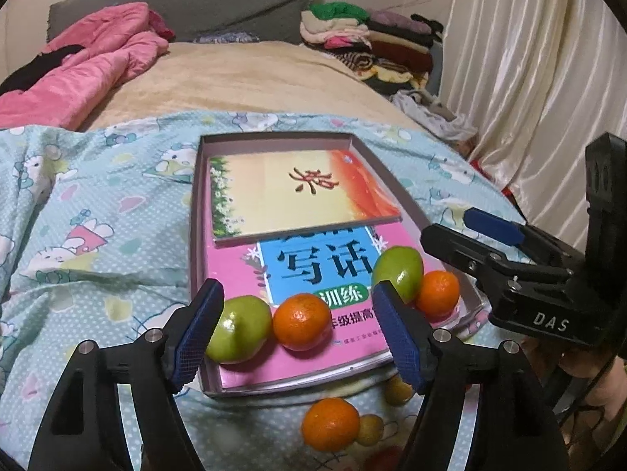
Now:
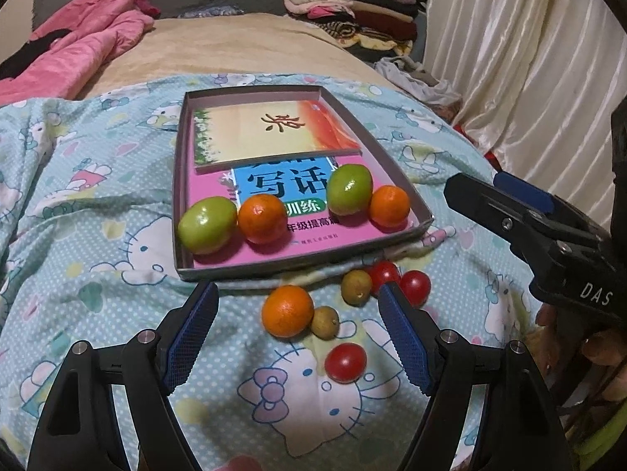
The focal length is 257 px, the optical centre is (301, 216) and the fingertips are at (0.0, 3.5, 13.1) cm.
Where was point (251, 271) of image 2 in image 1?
[290, 387]
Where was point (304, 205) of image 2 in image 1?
[344, 294]
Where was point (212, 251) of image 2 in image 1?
[243, 360]
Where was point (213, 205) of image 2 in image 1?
[244, 310]
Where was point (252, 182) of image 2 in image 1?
[283, 262]
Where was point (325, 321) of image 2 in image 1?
[370, 431]
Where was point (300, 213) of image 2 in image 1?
[340, 304]
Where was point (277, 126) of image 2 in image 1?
[308, 186]
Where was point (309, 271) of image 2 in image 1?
[354, 380]
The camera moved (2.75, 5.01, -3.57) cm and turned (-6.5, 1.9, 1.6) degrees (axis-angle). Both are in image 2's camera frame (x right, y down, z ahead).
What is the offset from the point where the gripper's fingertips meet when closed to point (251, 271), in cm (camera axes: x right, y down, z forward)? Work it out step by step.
In image 1: (290, 387)
Lens distortion: too large to triangulate
Depth ≈ 17.5 cm
Right of the camera = (x − centre x) × depth / focal length = (251 − 301) × 17.5 / 257 = -3.4 cm
Down from the camera = (y − centre y) × depth / focal length = (271 − 216) × 17.5 / 257 = 3.7 cm
From the fingertips = (right, down, depth) − fingertips = (-3.4, 3.7, 17.5) − (0.0, 3.5, 13.1) = (-3.4, 0.2, 4.4) cm
Between the fingers? no
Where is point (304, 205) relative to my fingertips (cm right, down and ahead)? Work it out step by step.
In image 1: (344, 294)
Lens distortion: small
Corrected for the turn = (344, 294) rotated by (6.5, -1.9, -1.6) degrees = (336, 262)
Disparity in y = 262 − 205 = 57 px
Pixels from centre = 262 − 216 = 46 px
Depth = (focal length × move down − pixels from centre × move ahead) / disparity = (257 × 5.01 − 46 × (-3.57)) / 57 = (1287.57 − (-164.22)) / 57 = 1451.79 / 57 = 25.5 cm
Right of the camera = (x − centre x) × depth / focal length = (304 − 301) × 25.5 / 257 = 0.3 cm
Down from the camera = (y − centre y) × depth / focal length = (205 − 216) × 25.5 / 257 = -1.1 cm
From the fingertips = (right, down, depth) − fingertips = (0.3, -1.1, 25.5) − (0.0, 3.5, 13.1) = (0.3, -4.6, 12.4) cm
Between the fingers? no
